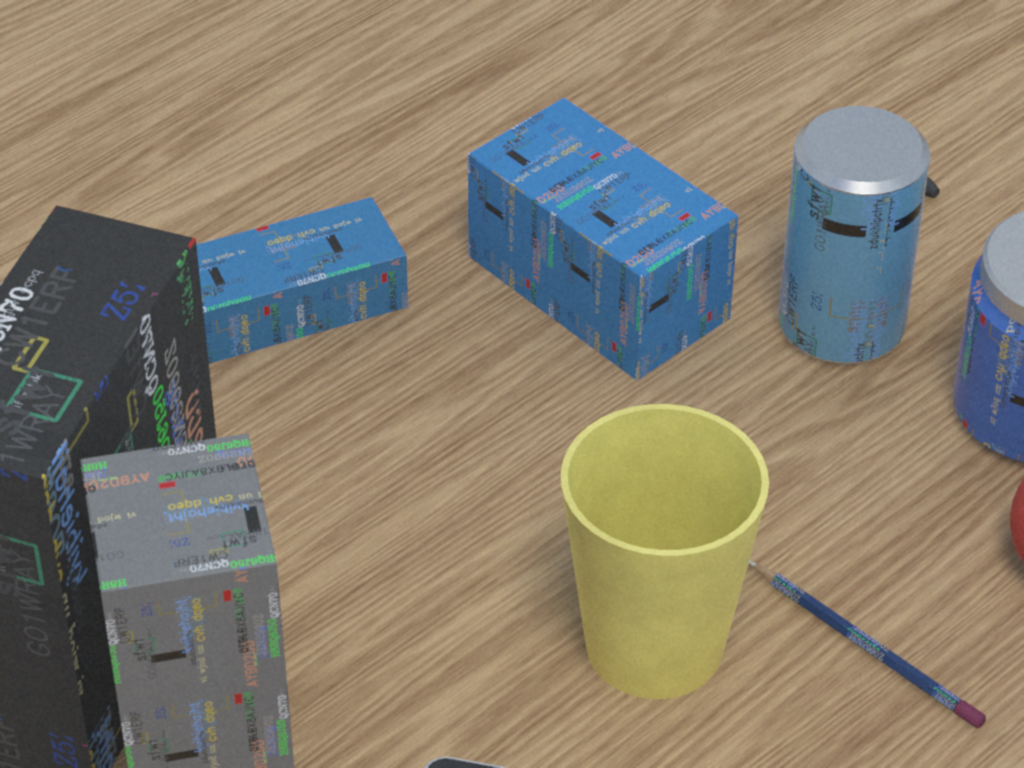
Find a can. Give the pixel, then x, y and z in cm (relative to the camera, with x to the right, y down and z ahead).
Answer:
(852, 233), at (16.6, -7.3, 135.3)

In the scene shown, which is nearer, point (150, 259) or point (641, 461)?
point (150, 259)

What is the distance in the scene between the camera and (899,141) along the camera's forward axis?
1.357 meters

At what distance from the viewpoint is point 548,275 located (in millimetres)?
1426

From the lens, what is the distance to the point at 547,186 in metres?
1.408

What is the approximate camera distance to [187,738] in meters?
1.115

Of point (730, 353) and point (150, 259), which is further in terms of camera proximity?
point (730, 353)

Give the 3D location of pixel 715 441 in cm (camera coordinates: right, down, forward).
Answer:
(9.1, 2.6, 124.0)

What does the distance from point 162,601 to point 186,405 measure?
0.181 meters

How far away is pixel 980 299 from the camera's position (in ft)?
4.369

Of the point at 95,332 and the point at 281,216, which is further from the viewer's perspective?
the point at 281,216

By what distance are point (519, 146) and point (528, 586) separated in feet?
0.810

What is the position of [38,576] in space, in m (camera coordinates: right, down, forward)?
(-0.192, 0.078, 1.128)

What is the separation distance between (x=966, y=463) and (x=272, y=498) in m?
0.342

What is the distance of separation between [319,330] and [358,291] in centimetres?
3.0

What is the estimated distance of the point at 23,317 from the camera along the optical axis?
45.12 inches

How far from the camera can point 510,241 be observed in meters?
1.437

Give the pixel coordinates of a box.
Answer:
[601, 237]

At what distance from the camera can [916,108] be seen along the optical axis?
1567 millimetres
